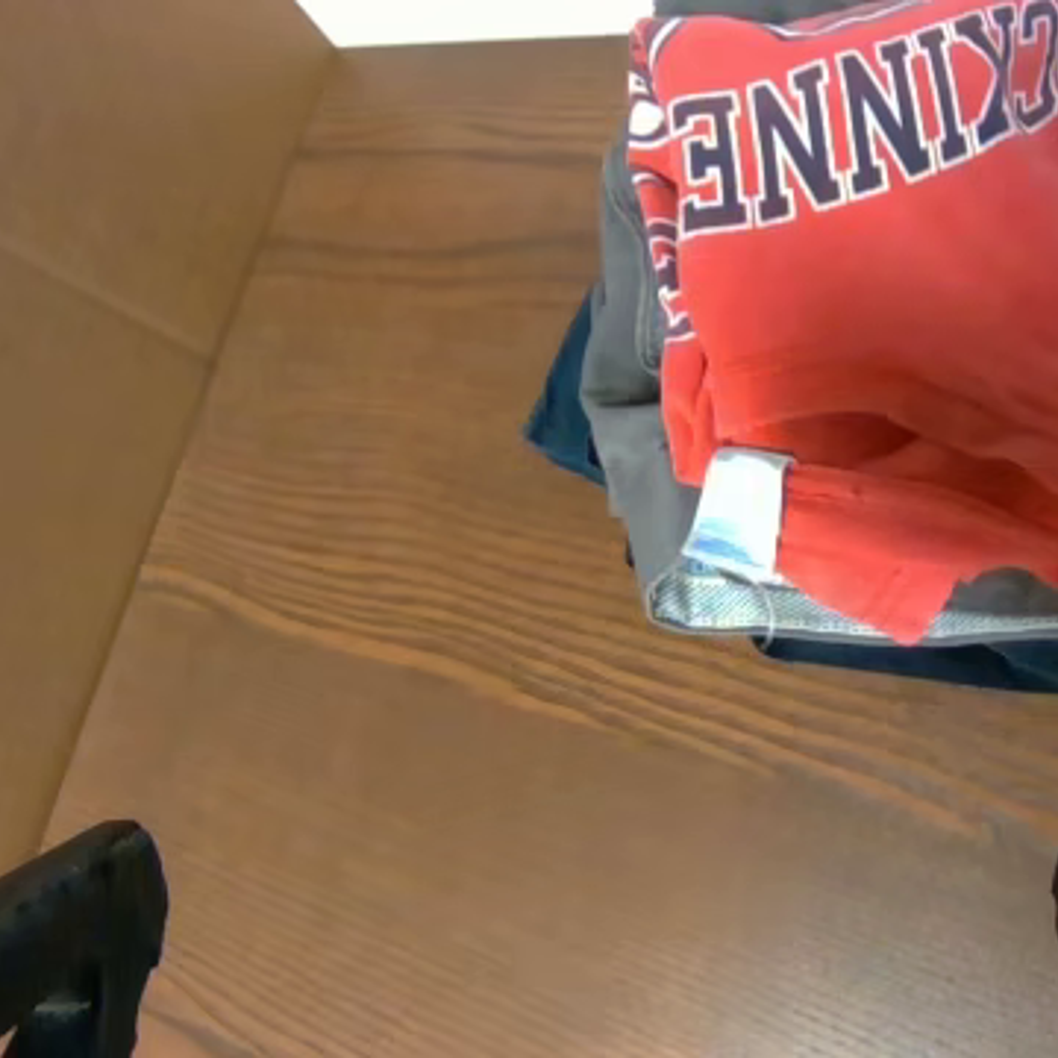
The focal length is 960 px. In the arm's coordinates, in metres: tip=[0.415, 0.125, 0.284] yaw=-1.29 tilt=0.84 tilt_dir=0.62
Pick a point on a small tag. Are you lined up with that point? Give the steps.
Small tag: at (739, 509)
Where the gripper would land if lowered straight down: (877, 856)
Gap right in the picture: about -0.021 m
Gap up in the picture: about 0.097 m
Picture right, in the arm's axes = (cos(yaw), sin(yaw)) = (cos(-1.29), sin(-1.29)) = (0.277, -0.961)
Picture up, in the arm's axes = (-sin(yaw), cos(yaw)) = (0.961, 0.277)
Move = gap right * picture right + gap up * picture up = -0.021 * (0.277, -0.961) + 0.097 * (0.961, 0.277) = (0.087, 0.047) m
New position = tip + move = (0.415, 0.125) + (0.087, 0.047) = (0.502, 0.172) m
Distance to move = sqrt(0.087^2 + 0.047^2) = 0.099 m
Lined up (within 0.02 m)? 0.099 >= 0.02, so no
